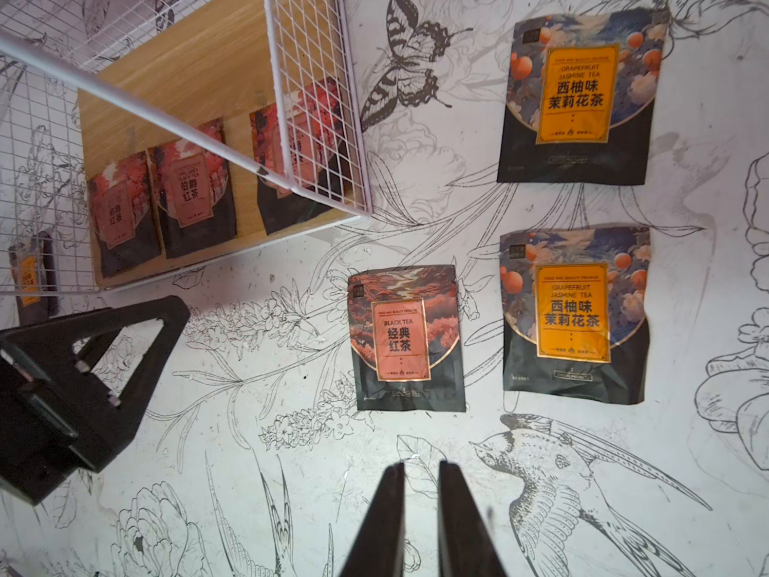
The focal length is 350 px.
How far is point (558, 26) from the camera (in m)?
0.20
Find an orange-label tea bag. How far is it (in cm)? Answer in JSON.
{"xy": [570, 287], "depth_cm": 19.4}
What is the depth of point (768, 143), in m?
0.17
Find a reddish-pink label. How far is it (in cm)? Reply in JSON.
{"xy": [399, 317], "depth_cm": 23.2}
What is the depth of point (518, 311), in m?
0.21
